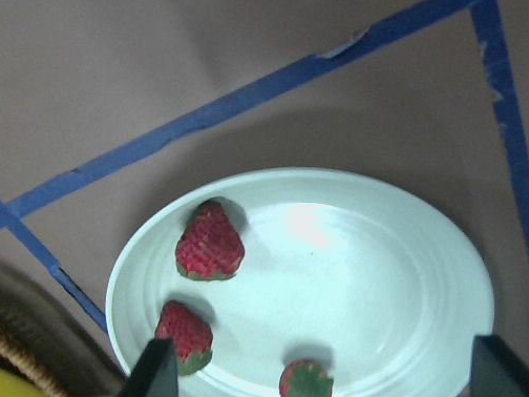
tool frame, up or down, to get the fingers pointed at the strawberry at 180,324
Down

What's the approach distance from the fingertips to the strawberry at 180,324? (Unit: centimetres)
9.1 cm

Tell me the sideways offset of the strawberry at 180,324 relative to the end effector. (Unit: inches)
Left: 2.7 in

